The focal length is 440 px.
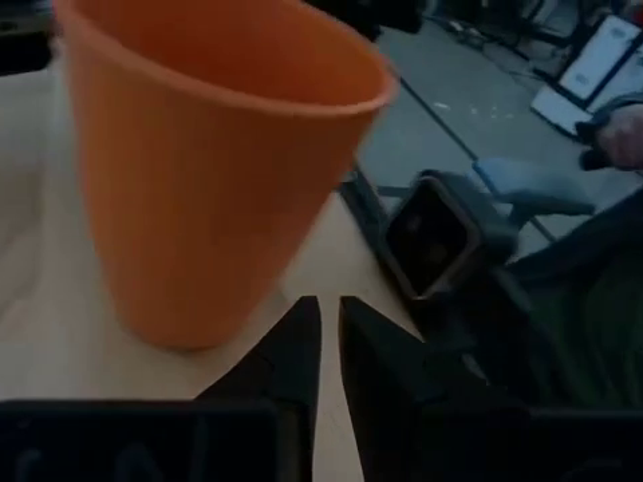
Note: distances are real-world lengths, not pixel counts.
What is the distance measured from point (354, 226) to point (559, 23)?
430.7 centimetres

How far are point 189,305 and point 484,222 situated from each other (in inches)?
4.55

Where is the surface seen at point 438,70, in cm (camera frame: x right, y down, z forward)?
(80.6, -118.3, 305.3)

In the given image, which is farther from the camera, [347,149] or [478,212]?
[478,212]

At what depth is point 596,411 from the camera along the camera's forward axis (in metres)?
0.04

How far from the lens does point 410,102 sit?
251.2cm

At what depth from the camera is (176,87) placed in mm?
74

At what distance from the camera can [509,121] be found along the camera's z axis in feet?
9.17

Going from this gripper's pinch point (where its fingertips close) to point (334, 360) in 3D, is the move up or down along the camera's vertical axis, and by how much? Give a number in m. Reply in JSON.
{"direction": "down", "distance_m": 0.027}

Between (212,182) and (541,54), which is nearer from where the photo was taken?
(212,182)

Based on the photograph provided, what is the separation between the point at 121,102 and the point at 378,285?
0.15 meters

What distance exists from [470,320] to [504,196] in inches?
21.06

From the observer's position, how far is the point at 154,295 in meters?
0.12

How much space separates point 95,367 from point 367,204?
168mm

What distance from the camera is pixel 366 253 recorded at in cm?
22.4

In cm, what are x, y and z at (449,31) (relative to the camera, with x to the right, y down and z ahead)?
(110.0, -181.4, 381.6)

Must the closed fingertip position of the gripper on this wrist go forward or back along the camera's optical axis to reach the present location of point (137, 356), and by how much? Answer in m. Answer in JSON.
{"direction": "forward", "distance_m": 0.034}

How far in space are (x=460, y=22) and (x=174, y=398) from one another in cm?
426.1

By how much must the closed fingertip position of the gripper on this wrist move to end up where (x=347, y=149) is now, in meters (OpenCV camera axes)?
(0.002, -0.041, -0.011)

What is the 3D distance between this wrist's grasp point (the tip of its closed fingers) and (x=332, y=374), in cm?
6.5

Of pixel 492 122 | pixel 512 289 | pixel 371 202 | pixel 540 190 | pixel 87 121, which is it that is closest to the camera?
pixel 87 121

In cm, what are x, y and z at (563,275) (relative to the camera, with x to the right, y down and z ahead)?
(33.0, 4.7, 61.0)

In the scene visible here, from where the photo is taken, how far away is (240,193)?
9.4 centimetres

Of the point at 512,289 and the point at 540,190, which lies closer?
the point at 512,289

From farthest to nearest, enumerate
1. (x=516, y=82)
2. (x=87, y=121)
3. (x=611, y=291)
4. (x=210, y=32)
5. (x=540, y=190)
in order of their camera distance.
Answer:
(x=516, y=82) → (x=540, y=190) → (x=611, y=291) → (x=210, y=32) → (x=87, y=121)

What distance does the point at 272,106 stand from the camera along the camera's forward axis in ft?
0.26

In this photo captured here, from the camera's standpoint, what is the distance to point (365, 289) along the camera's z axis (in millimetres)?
206
